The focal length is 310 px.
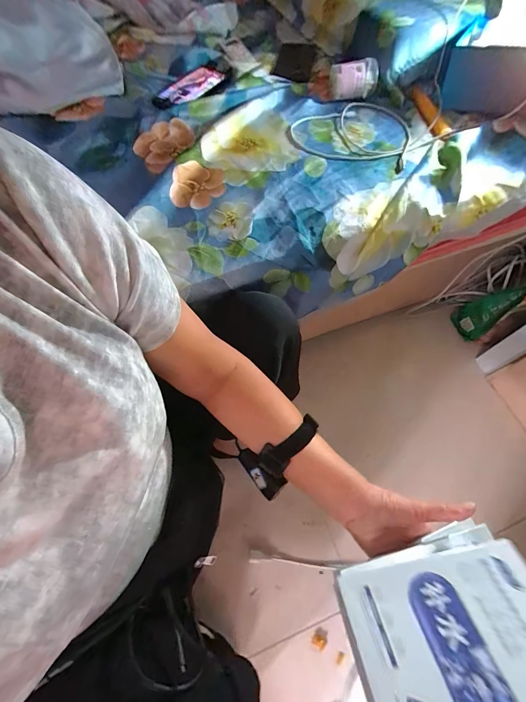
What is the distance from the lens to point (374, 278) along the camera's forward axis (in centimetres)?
54.1

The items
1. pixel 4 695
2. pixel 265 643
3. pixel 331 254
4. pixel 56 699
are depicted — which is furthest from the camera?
pixel 265 643

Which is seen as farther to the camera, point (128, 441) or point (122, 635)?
point (122, 635)

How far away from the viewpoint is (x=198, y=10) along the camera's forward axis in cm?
68.9

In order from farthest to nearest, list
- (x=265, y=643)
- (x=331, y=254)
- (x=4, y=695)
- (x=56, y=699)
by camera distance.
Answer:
(x=265, y=643), (x=331, y=254), (x=56, y=699), (x=4, y=695)

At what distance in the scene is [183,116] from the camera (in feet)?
1.822

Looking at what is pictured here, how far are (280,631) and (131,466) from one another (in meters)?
0.644

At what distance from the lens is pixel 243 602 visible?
25.28 inches

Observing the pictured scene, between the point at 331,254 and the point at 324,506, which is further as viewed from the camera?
the point at 331,254

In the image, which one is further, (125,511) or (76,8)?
(76,8)

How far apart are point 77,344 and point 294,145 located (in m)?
0.537

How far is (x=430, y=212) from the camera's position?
490 millimetres

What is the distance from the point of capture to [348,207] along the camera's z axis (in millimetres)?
480

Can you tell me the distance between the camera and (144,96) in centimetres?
61.0

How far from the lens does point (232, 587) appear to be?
653 millimetres

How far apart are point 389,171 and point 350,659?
909 mm

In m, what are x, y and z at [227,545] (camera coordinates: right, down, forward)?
(-0.079, 0.433, 0.684)

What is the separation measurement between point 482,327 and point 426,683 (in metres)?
0.843

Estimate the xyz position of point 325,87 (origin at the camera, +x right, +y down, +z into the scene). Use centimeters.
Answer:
(13.2, -55.4, 64.9)

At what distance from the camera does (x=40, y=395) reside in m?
0.178

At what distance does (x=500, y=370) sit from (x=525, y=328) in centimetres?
13.4

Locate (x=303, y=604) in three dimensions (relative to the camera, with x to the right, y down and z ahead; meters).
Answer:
(0.084, 0.525, 0.639)

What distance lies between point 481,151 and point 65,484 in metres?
0.722
